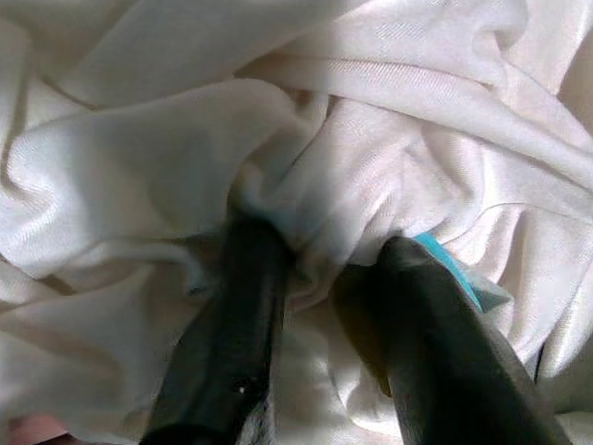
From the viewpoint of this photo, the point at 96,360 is 8.6 centimeters away.
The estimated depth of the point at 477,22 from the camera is 7.6 centimeters.
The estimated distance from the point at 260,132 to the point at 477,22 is 4.7 centimeters.
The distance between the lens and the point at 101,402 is 8.7 centimeters.
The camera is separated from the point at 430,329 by 6.4 centimeters.
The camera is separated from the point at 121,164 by 7.4 centimeters.
